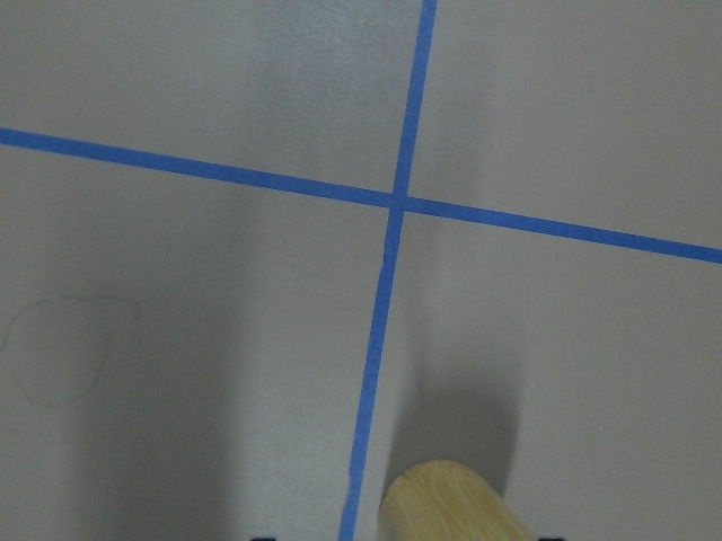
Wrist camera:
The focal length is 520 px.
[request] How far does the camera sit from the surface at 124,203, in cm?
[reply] 33.0 centimeters.
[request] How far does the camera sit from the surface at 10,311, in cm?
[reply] 32.2 centimeters.
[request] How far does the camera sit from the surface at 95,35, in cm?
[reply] 32.9 centimeters.
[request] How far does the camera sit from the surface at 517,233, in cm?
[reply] 35.9 centimeters.
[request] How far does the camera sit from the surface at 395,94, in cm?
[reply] 35.0 centimeters.
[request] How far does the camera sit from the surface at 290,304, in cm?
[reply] 34.1 centimeters.
